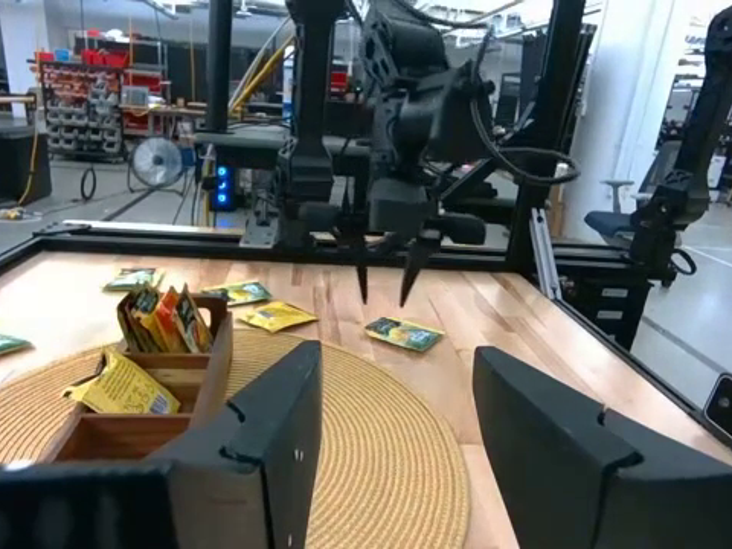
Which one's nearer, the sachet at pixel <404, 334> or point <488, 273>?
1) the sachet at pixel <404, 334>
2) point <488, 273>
1
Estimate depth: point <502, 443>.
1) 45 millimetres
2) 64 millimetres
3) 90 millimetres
3
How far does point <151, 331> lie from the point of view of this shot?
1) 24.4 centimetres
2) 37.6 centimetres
2
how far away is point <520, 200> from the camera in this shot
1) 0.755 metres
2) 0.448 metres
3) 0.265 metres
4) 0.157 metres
1
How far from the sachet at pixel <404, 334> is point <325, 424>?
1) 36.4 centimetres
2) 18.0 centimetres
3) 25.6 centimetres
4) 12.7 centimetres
2
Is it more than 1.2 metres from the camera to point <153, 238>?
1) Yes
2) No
2
